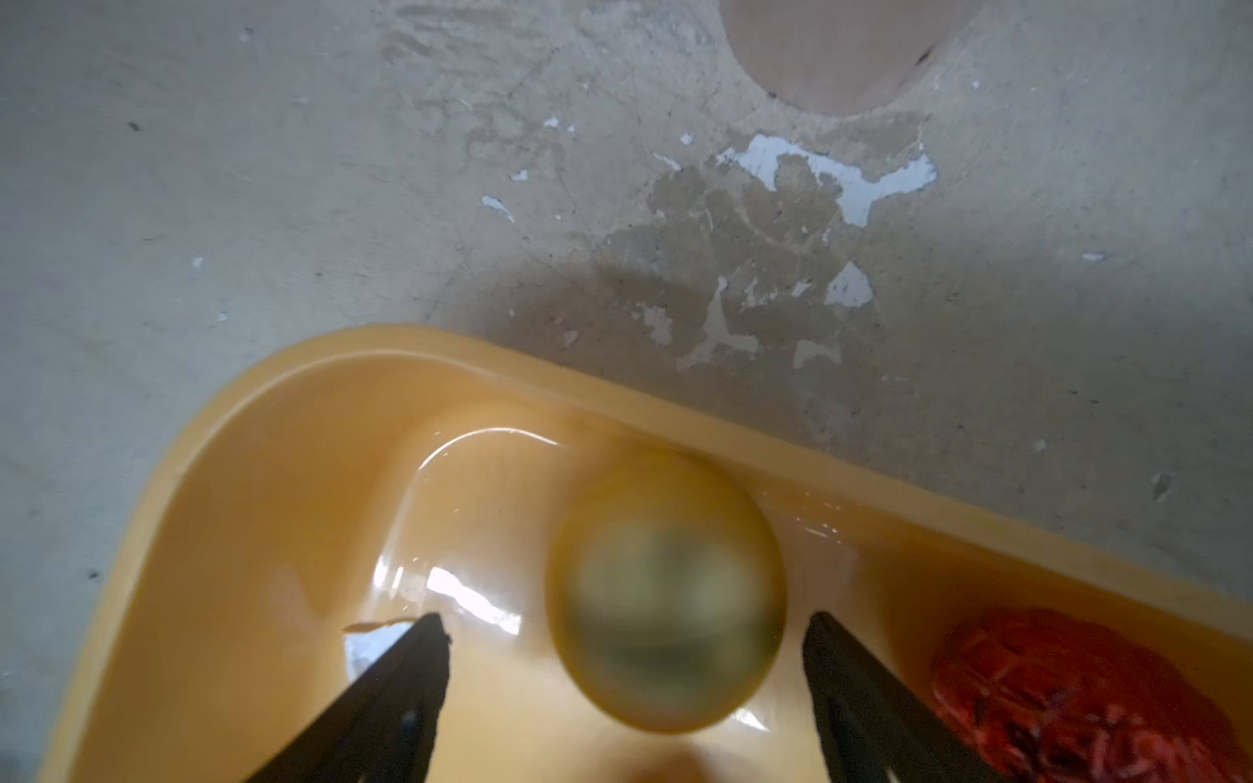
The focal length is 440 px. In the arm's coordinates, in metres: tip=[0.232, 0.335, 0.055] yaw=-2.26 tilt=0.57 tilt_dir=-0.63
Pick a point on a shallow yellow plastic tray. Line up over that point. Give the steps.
Shallow yellow plastic tray: at (203, 441)
Spot straight below the gripper: (626, 640)
Gap right in the picture ≈ -0.076 m
Gap up in the picture ≈ 0.039 m
Picture right, in the arm's axes = (cos(yaw), sin(yaw)) = (cos(-2.26), sin(-2.26)) = (-0.636, -0.772)
Picture up, in the arm's axes = (-sin(yaw), cos(yaw)) = (0.772, -0.636)
Move = gap right · picture right + gap up · picture up = -0.076 · (-0.636, -0.772) + 0.039 · (0.772, -0.636) = (0.078, 0.034) m
Target = tip + move = (0.232, 0.335) + (0.078, 0.034) = (0.310, 0.369) m
Distance to move = √(0.078² + 0.034²) = 0.085 m
Already lined up (within 0.02 m)? 0.085 ≥ 0.02, so no
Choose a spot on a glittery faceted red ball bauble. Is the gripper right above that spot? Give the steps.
Glittery faceted red ball bauble: at (1056, 691)
Spot straight below the gripper: (626, 640)
Gap right in the picture ≈ 0.092 m
Gap up in the picture ≈ -0.008 m
Picture right, in the arm's axes = (cos(yaw), sin(yaw)) = (cos(-2.26), sin(-2.26)) = (-0.636, -0.772)
Picture up, in the arm's axes = (-sin(yaw), cos(yaw)) = (0.772, -0.636)
Move = gap right · picture right + gap up · picture up = 0.092 · (-0.636, -0.772) + (-0.008) · (0.772, -0.636) = (-0.065, -0.066) m
Target = tip + move = (0.232, 0.335) + (-0.065, -0.066) = (0.167, 0.269) m
Distance to move = √((-0.065)² + (-0.066)²) = 0.093 m
Lined up (within 0.02 m)? 0.093 ≥ 0.02, so no
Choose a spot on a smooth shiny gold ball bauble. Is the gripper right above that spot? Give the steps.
Smooth shiny gold ball bauble: at (667, 589)
Spot straight below the gripper: (626, 640)
Gap right in the picture ≈ 0.008 m
Gap up in the picture ≈ 0.012 m
Picture right, in the arm's axes = (cos(yaw), sin(yaw)) = (cos(-2.26), sin(-2.26)) = (-0.636, -0.772)
Picture up, in the arm's axes = (-sin(yaw), cos(yaw)) = (0.772, -0.636)
Move = gap right · picture right + gap up · picture up = 0.008 · (-0.636, -0.772) + 0.012 · (0.772, -0.636) = (0.004, -0.014) m
Target = tip + move = (0.232, 0.335) + (0.004, -0.014) = (0.236, 0.321) m
Distance to move = √(0.004² + (-0.014)²) = 0.015 m
Lined up (within 0.02 m)? 0.015 < 0.02, so yes
